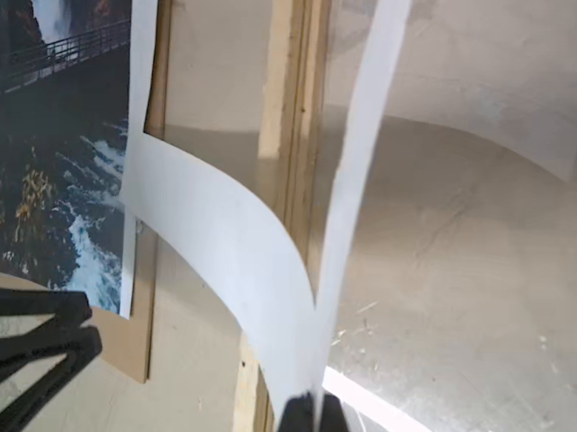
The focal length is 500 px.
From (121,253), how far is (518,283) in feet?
0.851

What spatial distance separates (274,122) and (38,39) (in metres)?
0.305

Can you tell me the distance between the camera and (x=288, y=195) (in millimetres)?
247

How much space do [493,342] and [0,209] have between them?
47.4 centimetres

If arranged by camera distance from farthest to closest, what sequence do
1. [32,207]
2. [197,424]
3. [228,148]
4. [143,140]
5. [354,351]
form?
[32,207], [143,140], [197,424], [228,148], [354,351]

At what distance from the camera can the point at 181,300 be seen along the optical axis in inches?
12.13

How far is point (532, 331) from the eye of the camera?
0.572 ft

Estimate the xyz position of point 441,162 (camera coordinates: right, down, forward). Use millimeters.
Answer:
(60, -21, 192)

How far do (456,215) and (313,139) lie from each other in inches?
3.05

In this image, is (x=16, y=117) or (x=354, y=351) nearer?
(x=354, y=351)

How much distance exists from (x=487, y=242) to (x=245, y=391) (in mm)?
141

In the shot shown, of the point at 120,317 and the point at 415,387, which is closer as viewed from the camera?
the point at 415,387

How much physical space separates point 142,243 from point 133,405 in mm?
99

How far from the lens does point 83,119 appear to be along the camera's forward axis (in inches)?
15.15

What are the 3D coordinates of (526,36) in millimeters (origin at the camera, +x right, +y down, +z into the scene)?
(85, -60, 168)

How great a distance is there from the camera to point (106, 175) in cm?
36.2

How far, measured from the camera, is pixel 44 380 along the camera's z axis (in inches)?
10.04

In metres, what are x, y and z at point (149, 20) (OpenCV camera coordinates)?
(-0.092, -0.122, 0.321)

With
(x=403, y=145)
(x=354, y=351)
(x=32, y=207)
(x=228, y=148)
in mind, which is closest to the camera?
(x=403, y=145)

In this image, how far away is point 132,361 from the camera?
34.3 centimetres

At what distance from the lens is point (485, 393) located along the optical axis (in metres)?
0.187

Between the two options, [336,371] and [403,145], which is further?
[336,371]

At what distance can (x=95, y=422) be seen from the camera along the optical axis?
1.250ft
